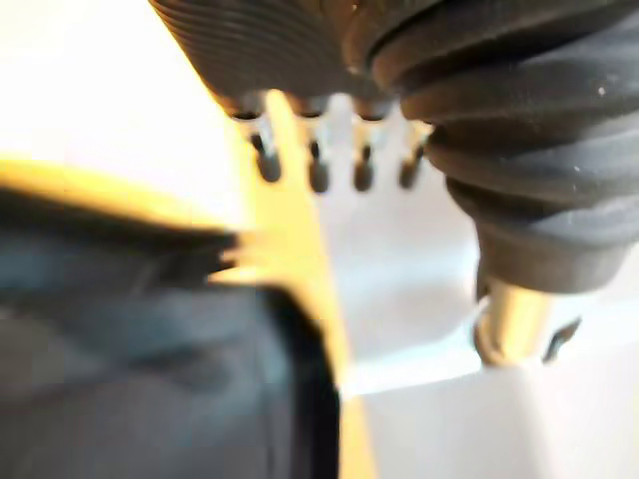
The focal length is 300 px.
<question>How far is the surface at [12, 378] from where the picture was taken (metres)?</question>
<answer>approximately 0.131m</answer>
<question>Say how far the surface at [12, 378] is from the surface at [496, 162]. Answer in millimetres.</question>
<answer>approximately 205mm</answer>
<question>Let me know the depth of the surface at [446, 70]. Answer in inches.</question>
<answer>approximately 2.5in</answer>
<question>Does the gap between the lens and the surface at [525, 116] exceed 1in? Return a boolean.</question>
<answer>true</answer>
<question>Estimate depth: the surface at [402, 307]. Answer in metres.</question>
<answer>approximately 0.680m</answer>
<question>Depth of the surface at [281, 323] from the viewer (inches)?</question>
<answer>approximately 9.8in</answer>
